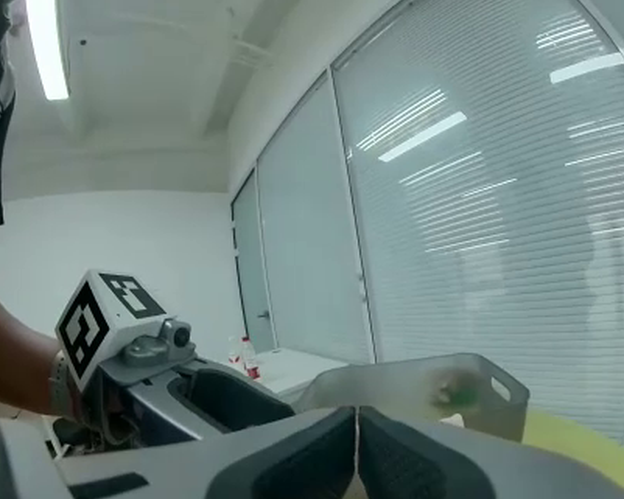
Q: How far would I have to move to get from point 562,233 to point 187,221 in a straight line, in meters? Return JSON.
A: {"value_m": 3.00}
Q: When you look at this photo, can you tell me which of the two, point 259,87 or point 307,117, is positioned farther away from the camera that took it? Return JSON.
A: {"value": "point 259,87"}
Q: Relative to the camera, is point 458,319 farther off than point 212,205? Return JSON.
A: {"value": false}
